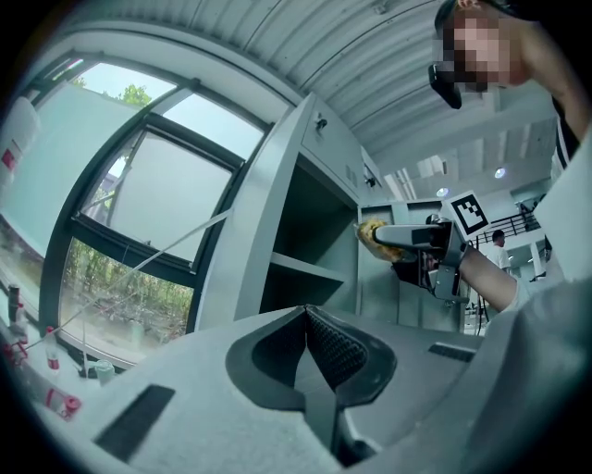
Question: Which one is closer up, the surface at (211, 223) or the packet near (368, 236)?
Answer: The packet near (368, 236)

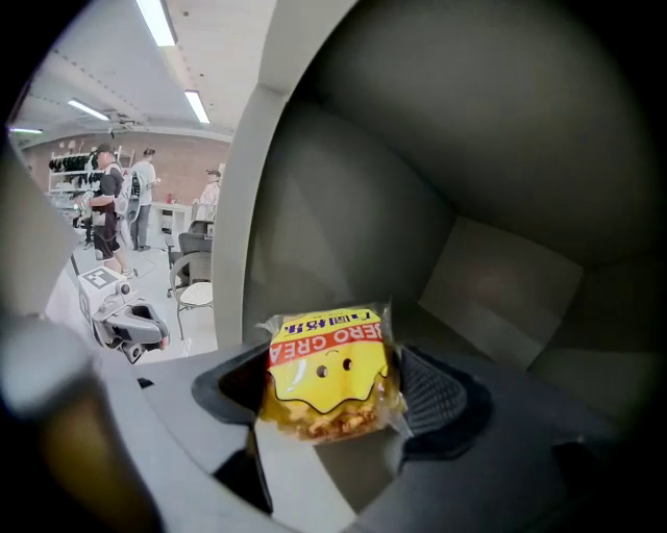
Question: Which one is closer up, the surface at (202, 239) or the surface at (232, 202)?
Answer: The surface at (232, 202)

